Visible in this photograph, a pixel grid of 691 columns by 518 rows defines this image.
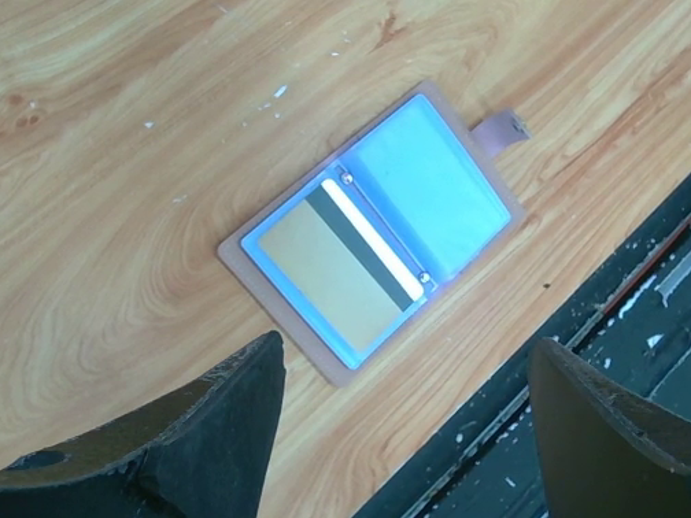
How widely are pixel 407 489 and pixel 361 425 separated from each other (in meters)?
0.06

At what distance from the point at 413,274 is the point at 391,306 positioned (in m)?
0.02

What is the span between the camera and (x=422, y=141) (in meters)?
0.34

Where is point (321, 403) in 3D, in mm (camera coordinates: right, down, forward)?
(-13, 82, 337)

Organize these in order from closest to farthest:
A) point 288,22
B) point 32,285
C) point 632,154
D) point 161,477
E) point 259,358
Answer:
point 161,477
point 259,358
point 32,285
point 288,22
point 632,154

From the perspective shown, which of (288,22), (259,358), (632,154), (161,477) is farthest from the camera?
(632,154)

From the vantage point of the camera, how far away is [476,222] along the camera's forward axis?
0.35m

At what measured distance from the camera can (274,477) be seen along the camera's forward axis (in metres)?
0.33

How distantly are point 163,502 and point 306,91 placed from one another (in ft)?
0.93

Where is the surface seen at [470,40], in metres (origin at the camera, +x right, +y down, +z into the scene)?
(0.077, -0.133, 0.358)

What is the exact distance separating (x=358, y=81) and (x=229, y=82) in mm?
71

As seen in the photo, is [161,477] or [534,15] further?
[534,15]

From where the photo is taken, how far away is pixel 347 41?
33.9 centimetres

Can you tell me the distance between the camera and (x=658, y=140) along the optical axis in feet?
1.30

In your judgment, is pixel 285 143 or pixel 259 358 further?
pixel 285 143

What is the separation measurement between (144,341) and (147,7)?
16.9cm

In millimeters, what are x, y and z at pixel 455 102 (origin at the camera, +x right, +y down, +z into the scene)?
(67, -95, 356)

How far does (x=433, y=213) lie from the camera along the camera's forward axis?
34.2 centimetres

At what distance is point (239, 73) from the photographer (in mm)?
324

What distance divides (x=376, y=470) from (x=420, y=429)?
0.116ft

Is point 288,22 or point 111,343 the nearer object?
point 111,343

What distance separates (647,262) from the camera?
40.3 centimetres

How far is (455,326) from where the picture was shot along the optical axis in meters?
0.36
